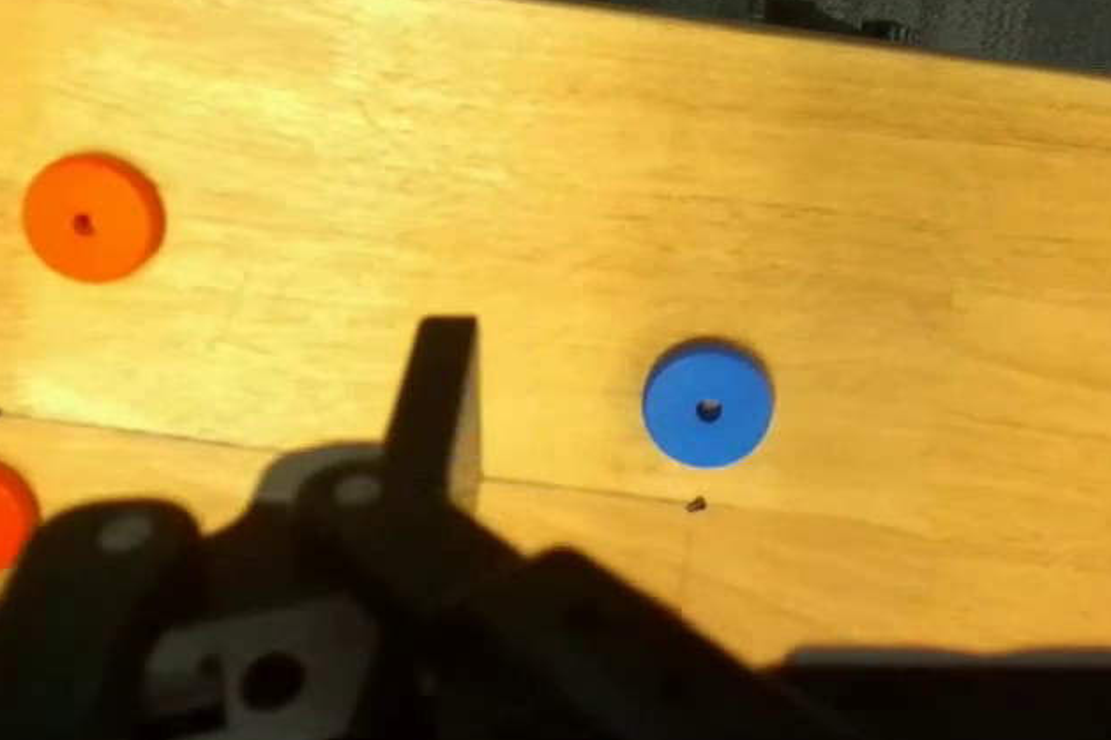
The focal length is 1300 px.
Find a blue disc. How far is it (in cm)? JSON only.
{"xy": [703, 384], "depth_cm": 37.4}
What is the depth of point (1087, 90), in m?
0.36
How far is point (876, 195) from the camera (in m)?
0.37
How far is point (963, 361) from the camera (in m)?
0.38
